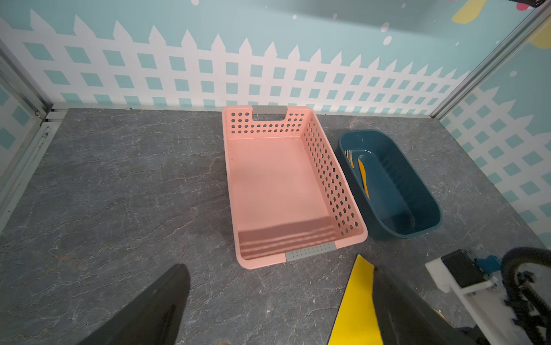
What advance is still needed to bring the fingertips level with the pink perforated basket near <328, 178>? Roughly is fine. approx. 0.29 m
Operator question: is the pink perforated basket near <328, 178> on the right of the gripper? yes
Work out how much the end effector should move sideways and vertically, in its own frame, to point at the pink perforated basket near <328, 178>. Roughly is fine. 0.11 m right, then 0.11 m down
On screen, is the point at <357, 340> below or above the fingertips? below
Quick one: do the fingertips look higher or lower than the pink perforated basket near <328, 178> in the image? lower
